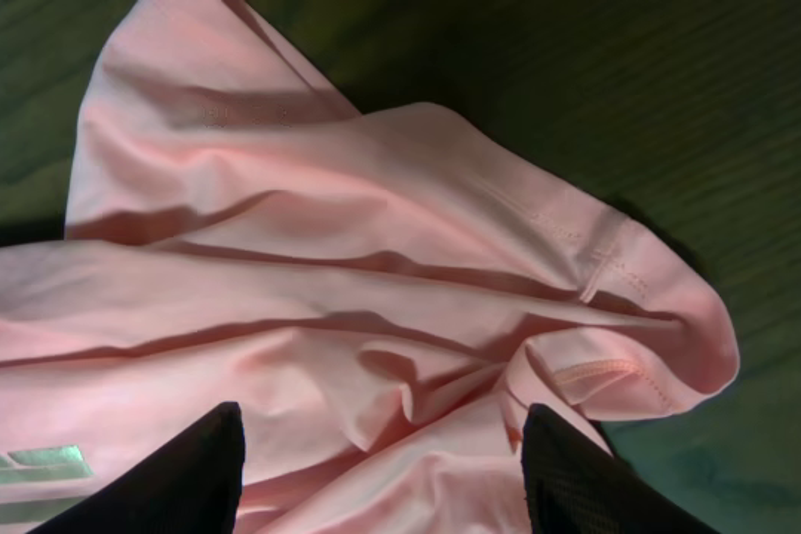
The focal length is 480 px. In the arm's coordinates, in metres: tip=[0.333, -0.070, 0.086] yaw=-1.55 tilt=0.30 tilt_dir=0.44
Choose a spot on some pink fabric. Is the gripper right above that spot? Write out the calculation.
Pink fabric: at (352, 276)
Where the gripper would land: (413, 318)
Error right in the picture: about -0.024 m
Error up in the picture: about 0.016 m
Picture right, in the arm's axes = (cos(yaw), sin(yaw)) = (cos(-1.55), sin(-1.55)) = (0.021, -1.000)
Picture up, in the arm's axes = (-sin(yaw), cos(yaw)) = (1.000, 0.021)
Move = error right * picture right + error up * picture up = -0.024 * (0.021, -1.000) + 0.016 * (1.000, 0.021) = (0.015, 0.024) m
Target = tip + move = (0.333, -0.070) + (0.015, 0.024) = (0.348, -0.046) m
Length of the move = sqrt(0.015^2 + 0.024^2) = 0.028 m
Lined up (within 0.02 m)? 0.028 >= 0.02, so no
